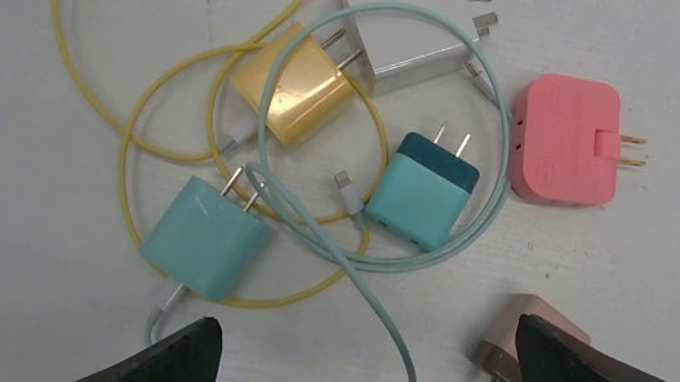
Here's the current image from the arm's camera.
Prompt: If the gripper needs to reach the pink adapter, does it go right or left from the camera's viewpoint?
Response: right

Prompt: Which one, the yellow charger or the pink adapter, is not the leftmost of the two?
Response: the pink adapter

